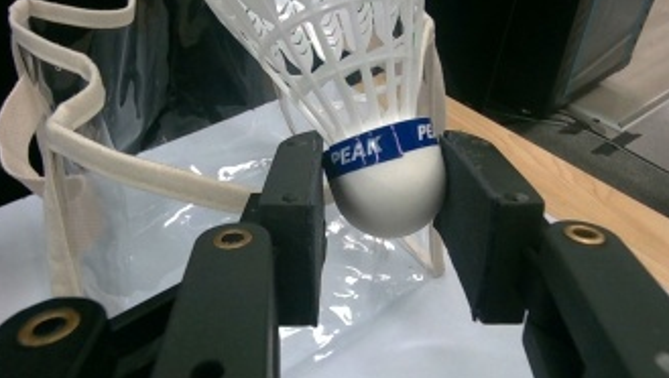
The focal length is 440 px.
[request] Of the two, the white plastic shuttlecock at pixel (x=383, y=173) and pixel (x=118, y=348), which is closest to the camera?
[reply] Pixel (x=118, y=348).
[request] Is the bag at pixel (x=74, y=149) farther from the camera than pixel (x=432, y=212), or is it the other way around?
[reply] The bag at pixel (x=74, y=149).
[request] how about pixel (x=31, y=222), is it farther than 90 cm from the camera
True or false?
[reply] False.
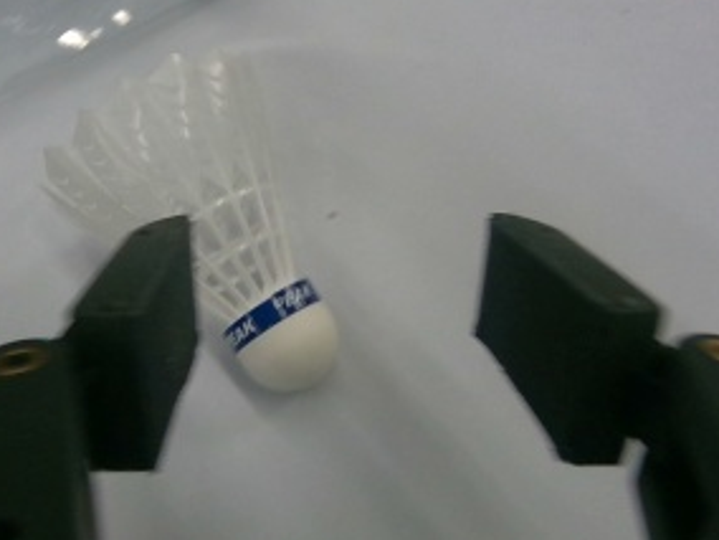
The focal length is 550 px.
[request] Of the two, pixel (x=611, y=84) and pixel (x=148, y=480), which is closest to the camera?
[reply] Pixel (x=148, y=480).
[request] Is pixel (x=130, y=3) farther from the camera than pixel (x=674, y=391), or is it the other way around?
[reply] Pixel (x=130, y=3).
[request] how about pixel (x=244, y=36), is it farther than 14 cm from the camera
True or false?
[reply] True.
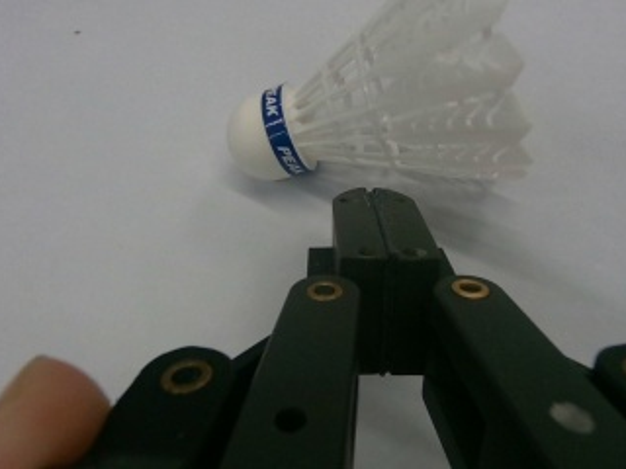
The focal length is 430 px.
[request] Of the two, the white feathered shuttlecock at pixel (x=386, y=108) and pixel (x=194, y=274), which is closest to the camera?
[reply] The white feathered shuttlecock at pixel (x=386, y=108).
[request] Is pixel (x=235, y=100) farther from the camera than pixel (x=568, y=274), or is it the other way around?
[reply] Pixel (x=235, y=100).
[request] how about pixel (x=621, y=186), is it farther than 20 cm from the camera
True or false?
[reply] False.
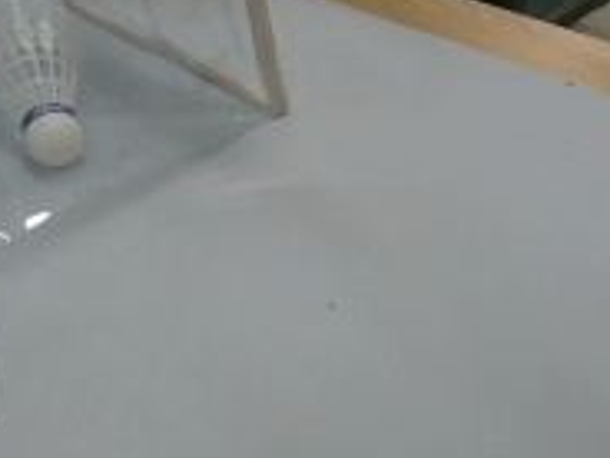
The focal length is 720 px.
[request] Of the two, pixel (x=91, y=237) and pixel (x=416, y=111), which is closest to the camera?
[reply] Pixel (x=91, y=237).
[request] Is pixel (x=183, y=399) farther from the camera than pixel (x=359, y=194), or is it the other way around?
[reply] Pixel (x=359, y=194).
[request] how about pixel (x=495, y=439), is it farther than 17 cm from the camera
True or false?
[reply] True.
